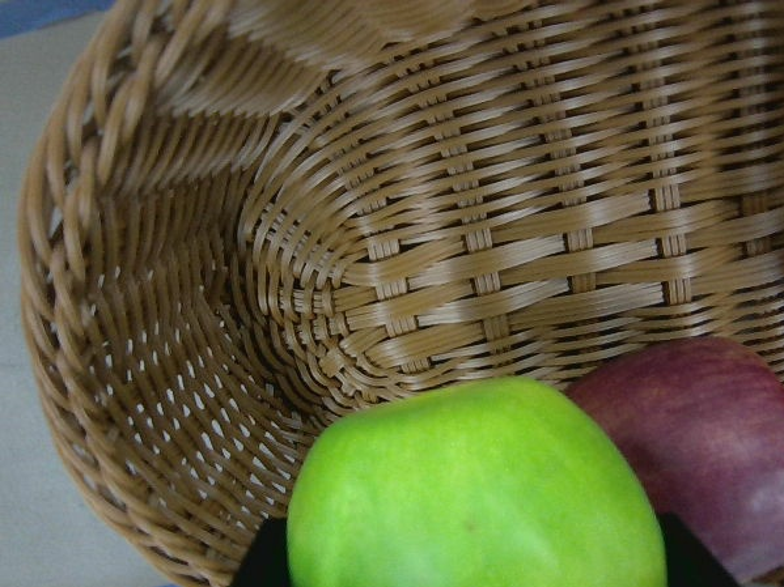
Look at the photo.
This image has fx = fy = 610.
Operator: How far must I translate sideways so my jaws align with the red apple @ 699,415, in meters?
Robot: Right by 0.065 metres.
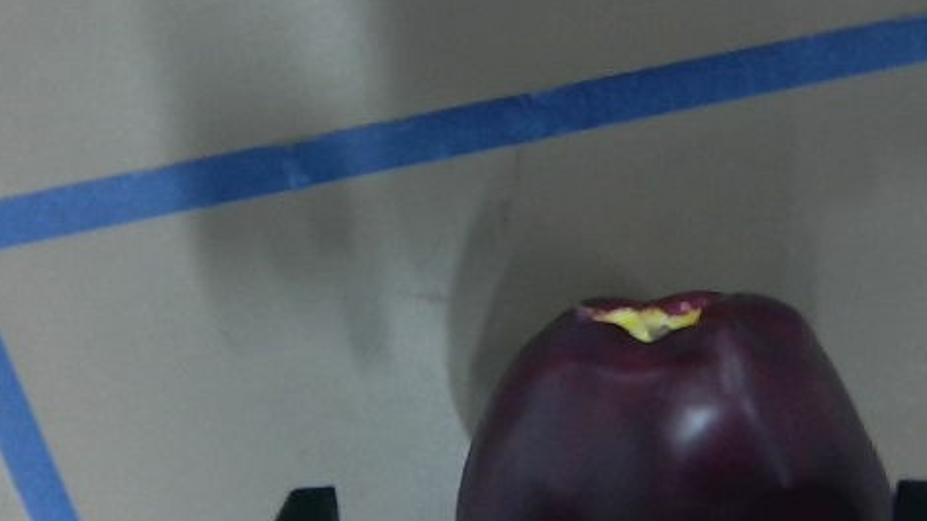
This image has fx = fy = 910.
Operator: How far must I translate sideways so my jaws align with the red apple, in meters?
Robot: Right by 0.010 metres.
